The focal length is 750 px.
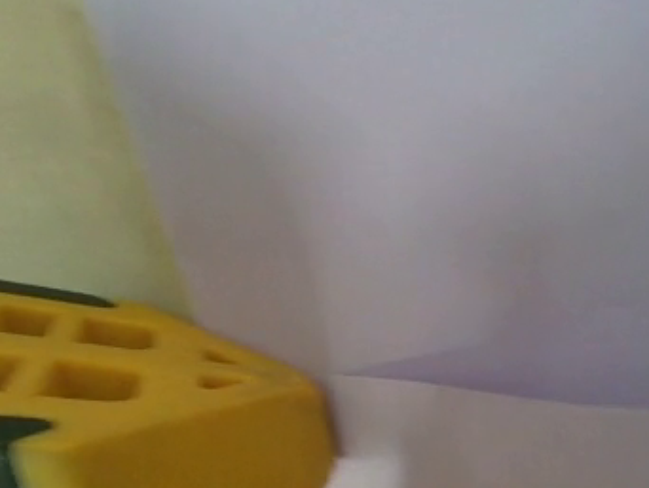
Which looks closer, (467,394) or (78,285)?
(467,394)

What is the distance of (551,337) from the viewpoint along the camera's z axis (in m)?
0.076

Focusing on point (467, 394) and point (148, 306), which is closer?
point (467, 394)

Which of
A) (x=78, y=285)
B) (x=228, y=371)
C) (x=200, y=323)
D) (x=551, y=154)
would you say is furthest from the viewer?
(x=78, y=285)

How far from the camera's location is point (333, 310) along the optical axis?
0.096 meters

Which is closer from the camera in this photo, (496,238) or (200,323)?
(496,238)

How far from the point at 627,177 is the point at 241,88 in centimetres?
5.1

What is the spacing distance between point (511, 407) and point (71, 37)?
0.285ft

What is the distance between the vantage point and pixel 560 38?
6.8 cm

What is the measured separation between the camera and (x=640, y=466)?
0.071 m

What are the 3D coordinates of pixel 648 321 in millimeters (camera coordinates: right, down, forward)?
(31, 7, 68)

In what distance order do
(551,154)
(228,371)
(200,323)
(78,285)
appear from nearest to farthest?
(551,154) < (228,371) < (200,323) < (78,285)

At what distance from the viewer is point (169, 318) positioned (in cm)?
11.4

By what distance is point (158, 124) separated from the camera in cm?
11.1

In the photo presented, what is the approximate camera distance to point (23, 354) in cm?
8.9

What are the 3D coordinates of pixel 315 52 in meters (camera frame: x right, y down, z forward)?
(-0.001, -0.022, 0.088)

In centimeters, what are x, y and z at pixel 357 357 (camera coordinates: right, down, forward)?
(0.4, 1.5, 9.6)

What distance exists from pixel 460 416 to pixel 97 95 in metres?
0.074

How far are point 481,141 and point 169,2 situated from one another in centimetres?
5.0

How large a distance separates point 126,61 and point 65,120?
21mm

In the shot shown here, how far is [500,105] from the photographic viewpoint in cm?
7.4

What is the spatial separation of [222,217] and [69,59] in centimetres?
3.9

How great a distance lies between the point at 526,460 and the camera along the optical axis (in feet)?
0.266
